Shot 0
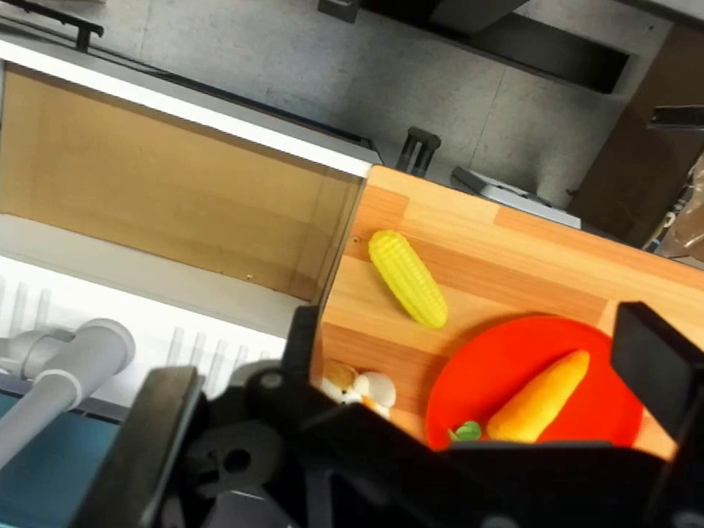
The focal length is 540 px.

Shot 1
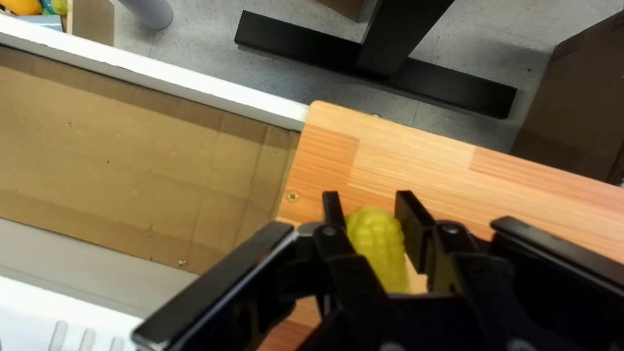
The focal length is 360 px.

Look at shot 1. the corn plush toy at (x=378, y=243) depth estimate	16.0 cm
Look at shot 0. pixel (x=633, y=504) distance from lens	7.9 cm
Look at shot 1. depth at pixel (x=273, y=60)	79.4 cm
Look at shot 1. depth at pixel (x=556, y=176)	23.0 cm
